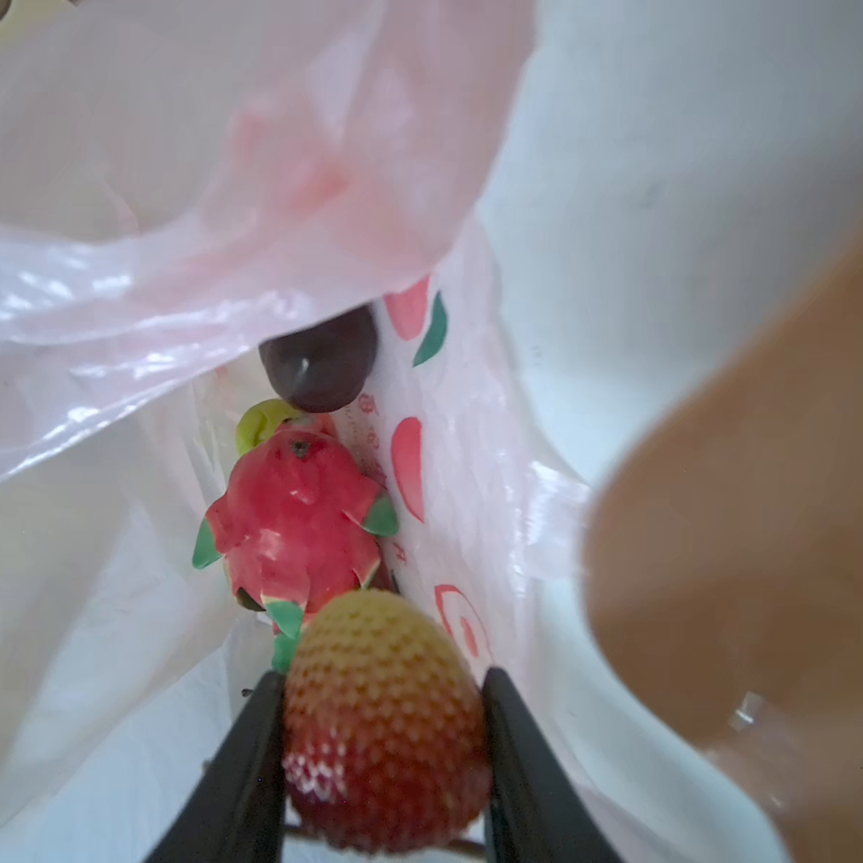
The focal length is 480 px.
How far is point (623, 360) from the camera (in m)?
0.113
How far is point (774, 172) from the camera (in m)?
0.079
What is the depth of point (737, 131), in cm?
8.1
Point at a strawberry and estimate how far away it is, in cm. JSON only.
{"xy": [387, 756], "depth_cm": 7.0}
